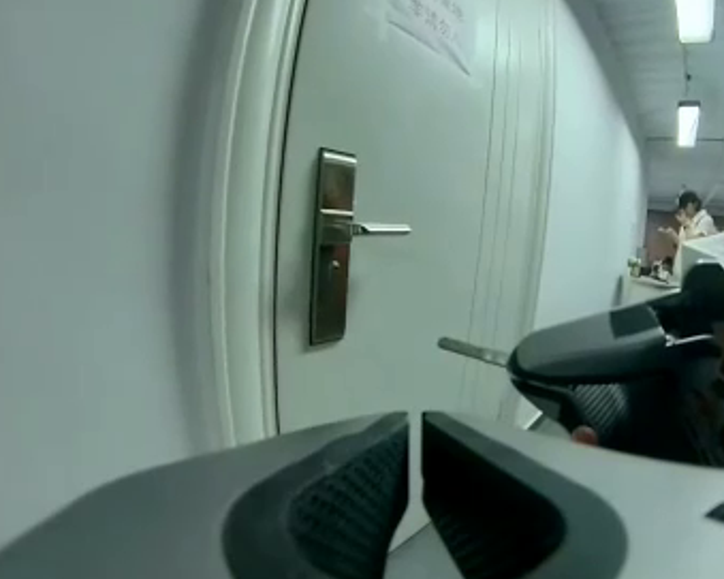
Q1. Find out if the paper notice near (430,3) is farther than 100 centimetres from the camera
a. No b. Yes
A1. a

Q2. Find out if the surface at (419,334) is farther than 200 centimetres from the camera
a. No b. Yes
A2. a

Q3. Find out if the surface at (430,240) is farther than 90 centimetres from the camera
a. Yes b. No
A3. b

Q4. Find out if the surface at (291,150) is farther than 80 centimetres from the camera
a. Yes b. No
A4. b

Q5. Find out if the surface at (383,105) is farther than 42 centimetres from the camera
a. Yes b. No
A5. a

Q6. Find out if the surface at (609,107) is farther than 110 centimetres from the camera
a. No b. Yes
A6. b

